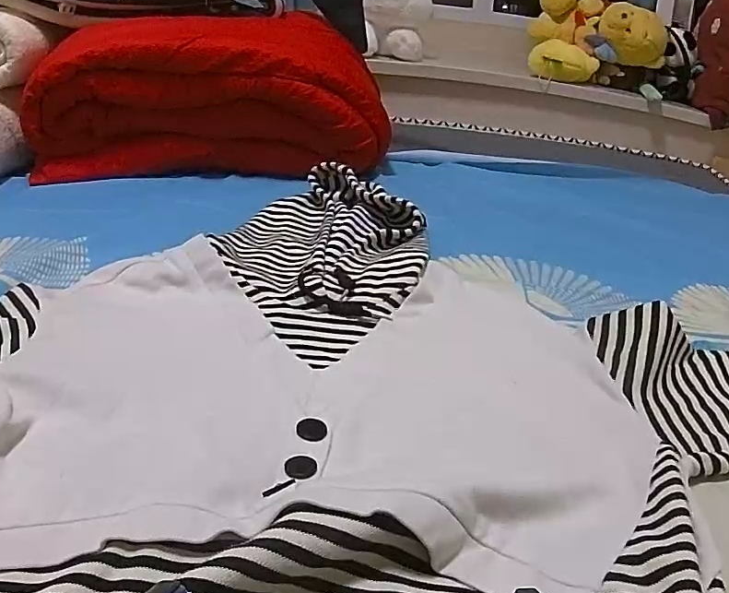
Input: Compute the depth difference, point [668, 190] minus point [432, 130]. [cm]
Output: -20.7 centimeters
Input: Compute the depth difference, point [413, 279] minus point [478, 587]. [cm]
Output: 35.1 centimeters
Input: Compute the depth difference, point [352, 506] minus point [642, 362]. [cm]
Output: -20.6 centimeters
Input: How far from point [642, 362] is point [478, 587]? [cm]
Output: 30.5 centimeters
